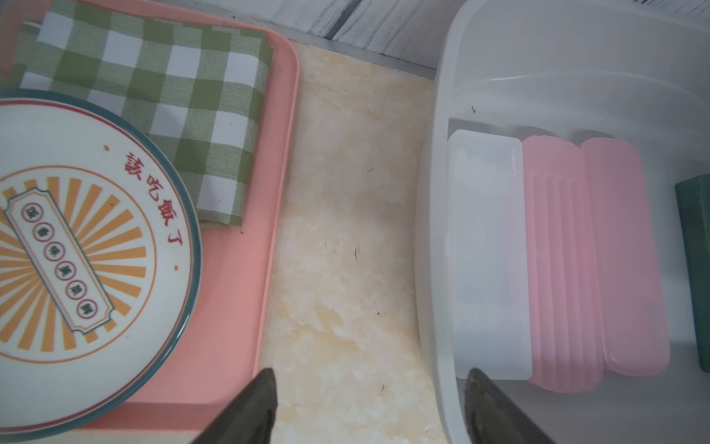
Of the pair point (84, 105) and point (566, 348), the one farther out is point (566, 348).
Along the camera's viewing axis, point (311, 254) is 8.3 inches out.
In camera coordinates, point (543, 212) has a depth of 8.9 inches.
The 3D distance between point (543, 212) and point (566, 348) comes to 4.3 inches.
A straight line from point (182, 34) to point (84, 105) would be 3.8 inches long.
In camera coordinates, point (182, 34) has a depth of 8.3 inches.
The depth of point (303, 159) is 8.8 inches.
